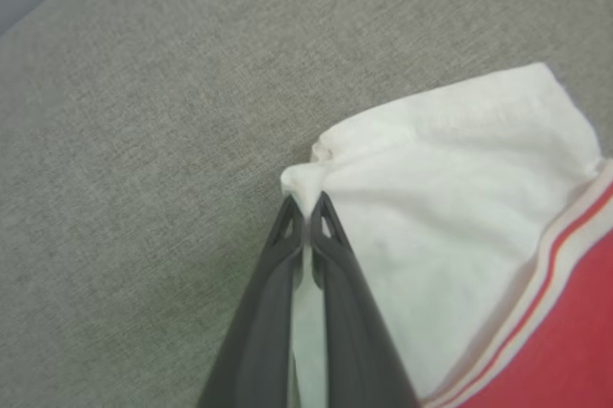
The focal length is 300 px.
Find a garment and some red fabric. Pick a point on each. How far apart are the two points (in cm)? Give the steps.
Garment: at (463, 173), depth ≈ 11.2 cm
Red fabric: at (598, 358), depth ≈ 10.6 cm
Difference in the image plane ≈ 8.9 cm
Depth difference = 11.2 - 10.6 = 0.6 cm
Straight-line distance = √(difference in the image plane² + depth difference²) = √(8.9² + 0.6²) = 8.9 cm
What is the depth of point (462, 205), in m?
0.109
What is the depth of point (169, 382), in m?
0.115
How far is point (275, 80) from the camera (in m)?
0.119
